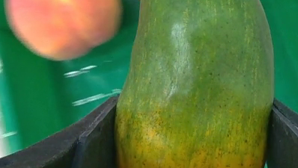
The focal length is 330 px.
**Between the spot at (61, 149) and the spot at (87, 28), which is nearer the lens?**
the spot at (61, 149)

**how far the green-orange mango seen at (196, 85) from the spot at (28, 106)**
7.7 inches

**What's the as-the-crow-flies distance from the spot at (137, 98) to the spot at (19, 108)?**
6.7 inches

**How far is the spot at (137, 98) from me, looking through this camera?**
4.5 inches

